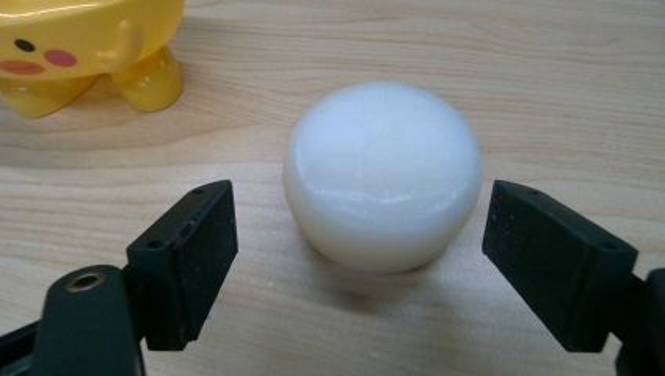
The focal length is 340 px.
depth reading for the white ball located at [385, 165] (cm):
10.5
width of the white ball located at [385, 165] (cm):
6.1
